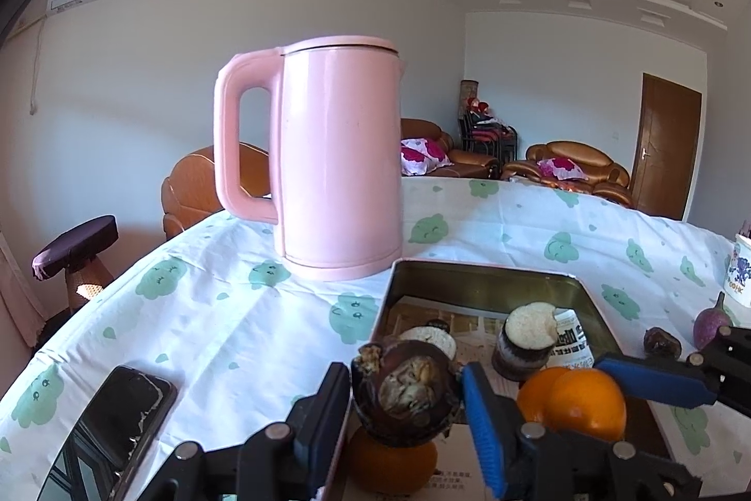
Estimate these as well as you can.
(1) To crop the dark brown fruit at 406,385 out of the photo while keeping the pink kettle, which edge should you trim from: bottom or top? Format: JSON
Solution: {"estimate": "bottom"}
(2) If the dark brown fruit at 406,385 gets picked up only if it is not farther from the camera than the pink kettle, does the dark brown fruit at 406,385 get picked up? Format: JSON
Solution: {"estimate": "yes"}
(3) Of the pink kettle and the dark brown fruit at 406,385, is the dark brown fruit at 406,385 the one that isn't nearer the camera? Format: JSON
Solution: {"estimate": "no"}
